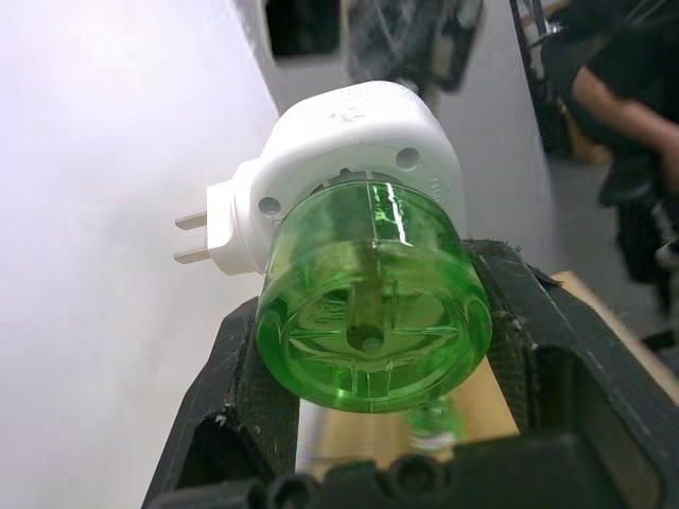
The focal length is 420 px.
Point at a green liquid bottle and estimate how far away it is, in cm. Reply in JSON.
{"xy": [373, 317], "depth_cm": 7.2}
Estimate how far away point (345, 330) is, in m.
0.073
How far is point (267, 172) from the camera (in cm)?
9.5
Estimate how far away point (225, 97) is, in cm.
57.5
